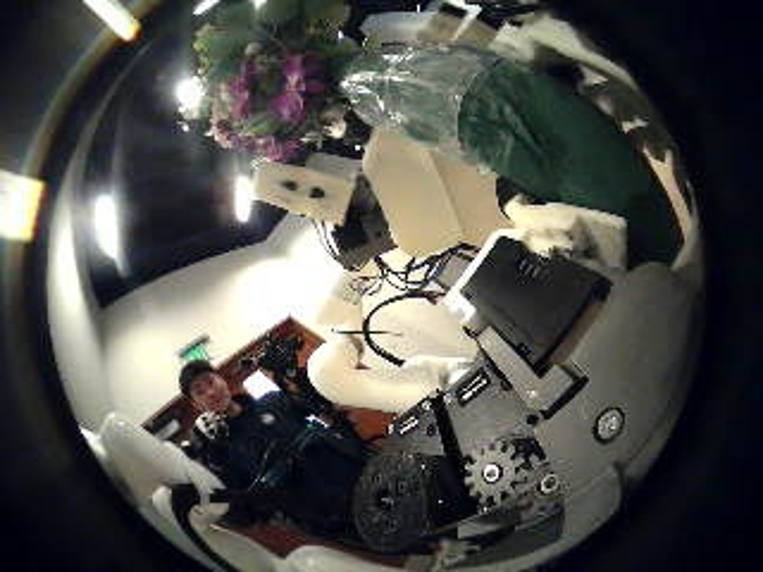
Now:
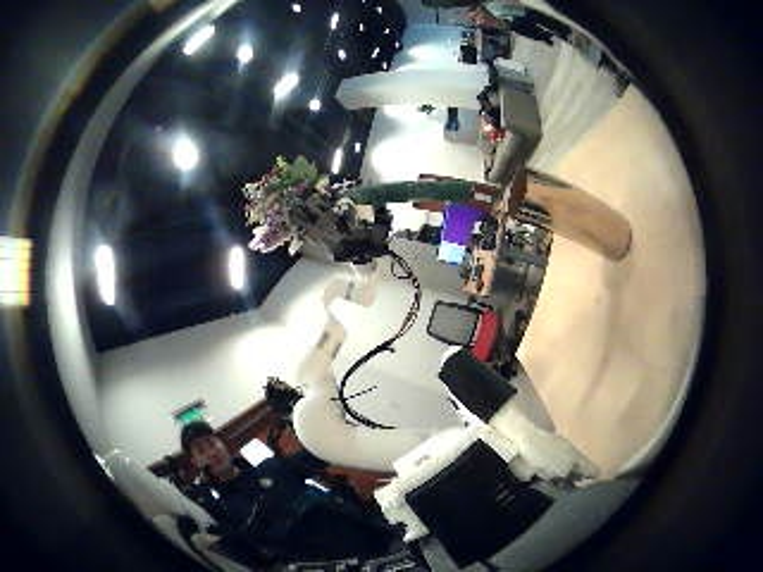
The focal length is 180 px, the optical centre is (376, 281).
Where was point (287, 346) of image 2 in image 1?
[293, 279]
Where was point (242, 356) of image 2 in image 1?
[247, 289]
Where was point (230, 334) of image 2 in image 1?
[235, 268]
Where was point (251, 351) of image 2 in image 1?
[257, 284]
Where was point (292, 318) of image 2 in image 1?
[298, 251]
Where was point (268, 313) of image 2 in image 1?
[274, 246]
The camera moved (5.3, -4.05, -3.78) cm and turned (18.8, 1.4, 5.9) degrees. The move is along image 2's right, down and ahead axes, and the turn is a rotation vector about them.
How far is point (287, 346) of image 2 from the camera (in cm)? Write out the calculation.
Match in image 1: (293, 279)
Lens distortion: too large to triangulate
Depth by eye ≈ 188.1 cm
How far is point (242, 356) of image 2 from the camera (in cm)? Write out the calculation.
Match in image 1: (247, 289)
Lens distortion: too large to triangulate
Depth by eye ≈ 157.1 cm
